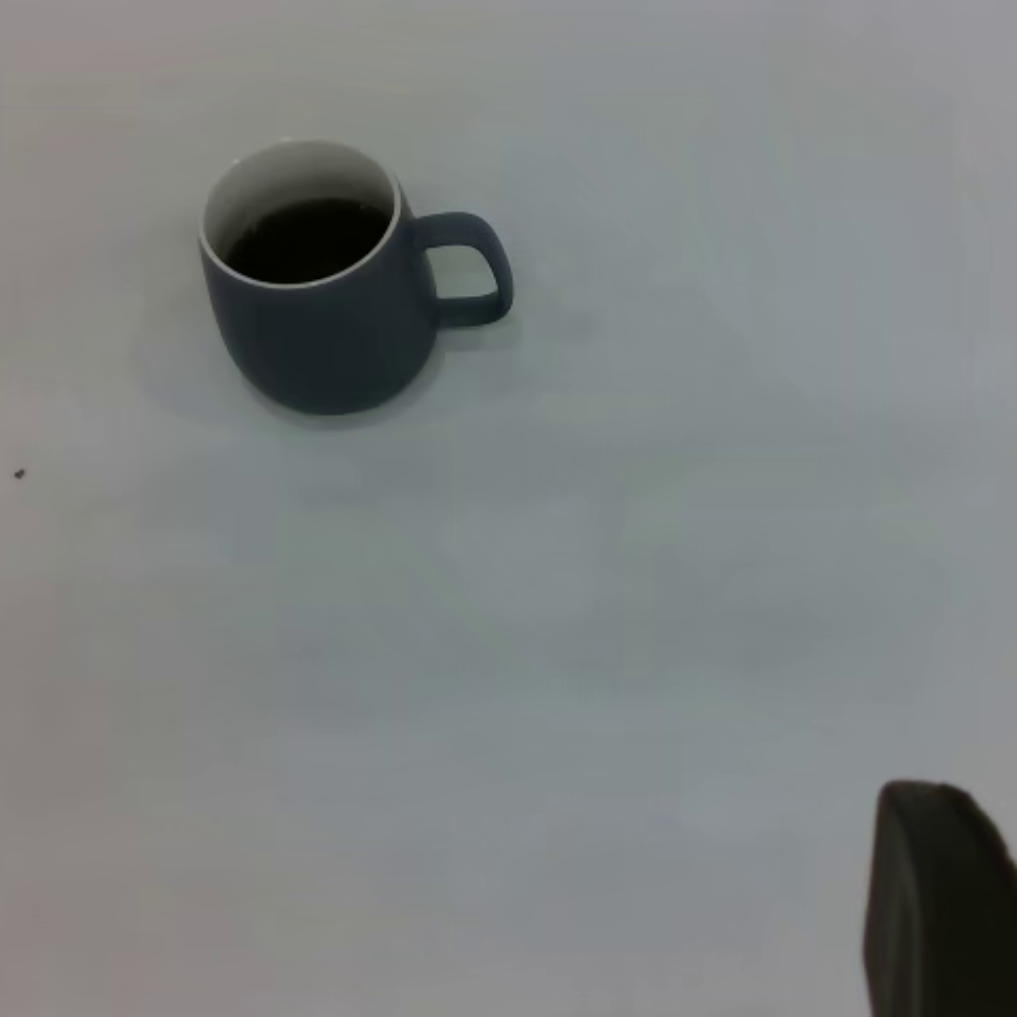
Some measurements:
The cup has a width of 10.1 cm.
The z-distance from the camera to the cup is 53.2 cm.
